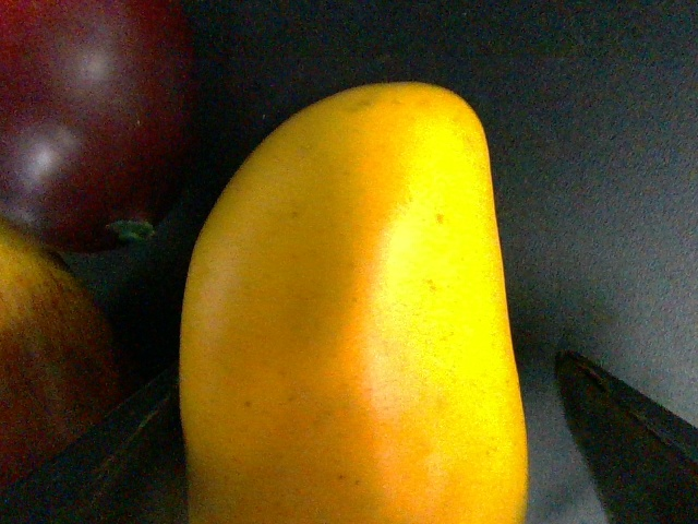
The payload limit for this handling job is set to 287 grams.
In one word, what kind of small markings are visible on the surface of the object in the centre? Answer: Specks
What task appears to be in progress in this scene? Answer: The gripper appears to be positioned to grasp the yellow, mango-like object.
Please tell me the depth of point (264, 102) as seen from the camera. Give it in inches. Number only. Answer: 4.0
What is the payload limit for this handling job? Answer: The payload limit is 287 grams.
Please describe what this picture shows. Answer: The picture shows a close view of a smooth yellow, mango-like object on a dark surface, with a dark red round object and a reddish-yellow object at the left and dark gripper fingers near the lower edges.
